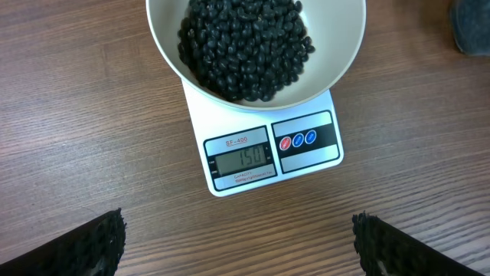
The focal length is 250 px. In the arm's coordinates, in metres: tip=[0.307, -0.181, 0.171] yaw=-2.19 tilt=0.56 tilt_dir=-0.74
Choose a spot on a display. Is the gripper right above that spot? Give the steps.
Display: at (235, 161)
Spot straight below the gripper: (232, 186)
Offset right in the image: about 0.003 m
Offset up in the image: about 0.027 m
Image right, in the arm's axes = (cos(yaw), sin(yaw)) = (cos(-2.19), sin(-2.19)) = (-0.580, -0.814)
Image up, in the arm's axes = (-sin(yaw), cos(yaw)) = (0.814, -0.580)
Move = offset right * image right + offset up * image up = 0.003 * (-0.580, -0.814) + 0.027 * (0.814, -0.580) = (0.020, -0.018) m
Target = tip + move = (0.307, -0.181) + (0.020, -0.018) = (0.327, -0.199) m
Length of the move = sqrt(0.020^2 + (-0.018)^2) = 0.027 m
Lined up (within 0.02 m)? 0.027 >= 0.02, so no
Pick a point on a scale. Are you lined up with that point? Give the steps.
Scale: at (262, 146)
Spot straight below the gripper: (232, 186)
Offset right in the image: about 0.031 m
Offset up in the image: about 0.042 m
Image right, in the arm's axes = (cos(yaw), sin(yaw)) = (cos(-2.19), sin(-2.19)) = (-0.580, -0.814)
Image up, in the arm's axes = (-sin(yaw), cos(yaw)) = (0.814, -0.580)
Move = offset right * image right + offset up * image up = 0.031 * (-0.580, -0.814) + 0.042 * (0.814, -0.580) = (0.016, -0.050) m
Target = tip + move = (0.307, -0.181) + (0.016, -0.050) = (0.323, -0.231) m
Length of the move = sqrt(0.016^2 + (-0.050)^2) = 0.052 m
Lined up (within 0.02 m)? 0.052 >= 0.02, so no
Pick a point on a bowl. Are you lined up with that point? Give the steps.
Bowl: at (334, 18)
Spot straight below the gripper: (232, 186)
Offset right in the image: about 0.090 m
Offset up in the image: about 0.156 m
Image right, in the arm's axes = (cos(yaw), sin(yaw)) = (cos(-2.19), sin(-2.19)) = (-0.580, -0.814)
Image up, in the arm's axes = (-sin(yaw), cos(yaw)) = (0.814, -0.580)
Move = offset right * image right + offset up * image up = 0.090 * (-0.580, -0.814) + 0.156 * (0.814, -0.580) = (0.075, -0.164) m
Target = tip + move = (0.307, -0.181) + (0.075, -0.164) = (0.382, -0.345) m
Length of the move = sqrt(0.075^2 + (-0.164)^2) = 0.180 m
Lined up (within 0.02 m)? 0.180 >= 0.02, so no
